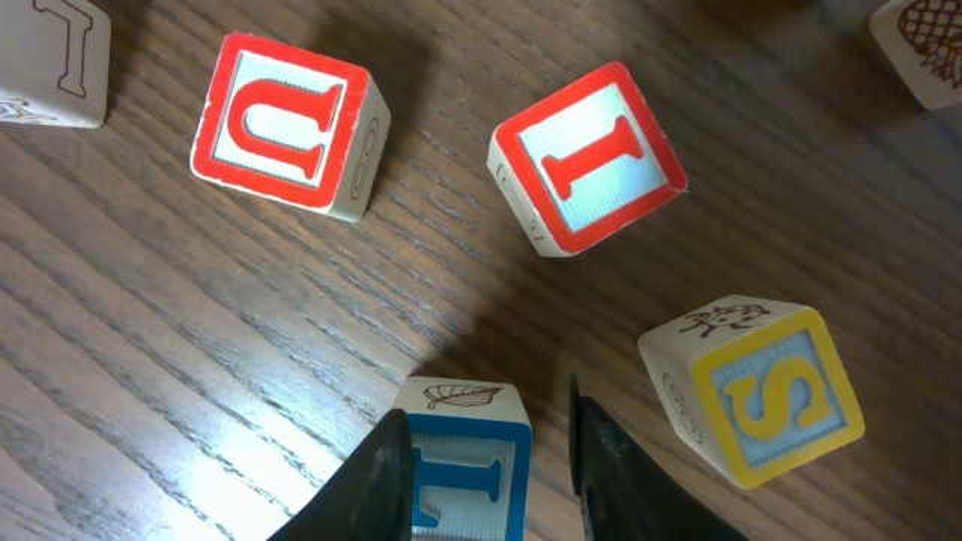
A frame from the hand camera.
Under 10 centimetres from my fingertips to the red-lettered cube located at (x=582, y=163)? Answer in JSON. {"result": true}
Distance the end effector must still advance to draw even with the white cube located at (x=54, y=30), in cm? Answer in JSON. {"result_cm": 4.7}
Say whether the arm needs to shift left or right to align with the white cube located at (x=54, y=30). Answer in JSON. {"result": "left"}
